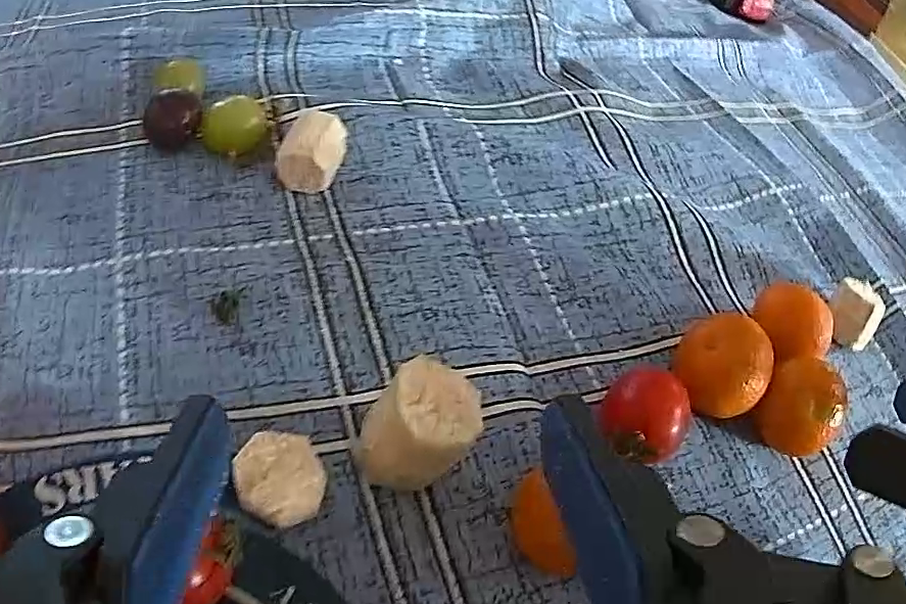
With a horizontal ruler's zero at the left edge of the photo, which has the smaller reading, the pale chunk or the orange near [538, 535]? the pale chunk
To approach the pale chunk from the side facing the orange near [538, 535], do I come in from the left or right, in the camera view? right
Compared with the pale chunk, does the orange near [538, 535] need the focus ring turned more toward minimum focus? yes
If the camera may only move in a straight line, which of the pale chunk or the orange near [538, 535] is the longer trip to bump? the pale chunk
